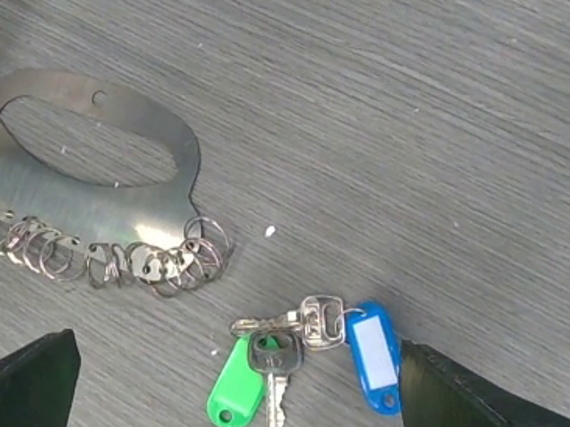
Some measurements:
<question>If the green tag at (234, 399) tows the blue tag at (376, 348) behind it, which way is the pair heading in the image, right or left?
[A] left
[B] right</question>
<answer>A</answer>
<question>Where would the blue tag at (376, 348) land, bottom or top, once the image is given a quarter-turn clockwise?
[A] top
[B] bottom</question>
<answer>B</answer>
